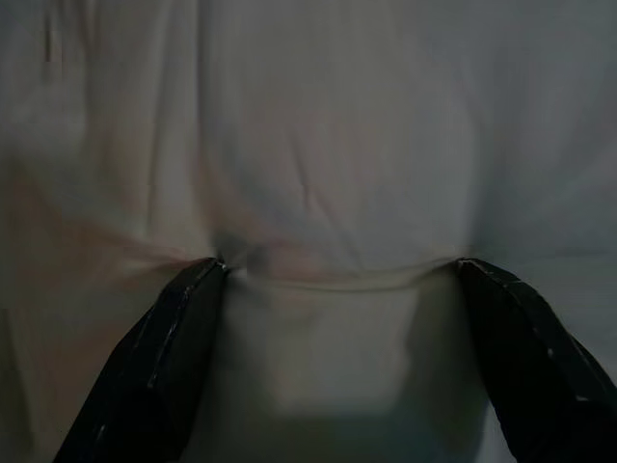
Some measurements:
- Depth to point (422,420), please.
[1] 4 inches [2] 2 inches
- 1
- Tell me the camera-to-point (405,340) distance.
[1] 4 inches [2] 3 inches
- 1
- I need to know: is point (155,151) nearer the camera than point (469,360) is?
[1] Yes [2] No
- 2
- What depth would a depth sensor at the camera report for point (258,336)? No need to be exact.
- 4 inches
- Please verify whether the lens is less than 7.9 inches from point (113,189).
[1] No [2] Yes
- 2
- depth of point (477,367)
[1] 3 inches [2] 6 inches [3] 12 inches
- 1
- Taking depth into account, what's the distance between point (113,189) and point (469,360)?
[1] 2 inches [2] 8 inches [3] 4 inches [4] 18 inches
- 3
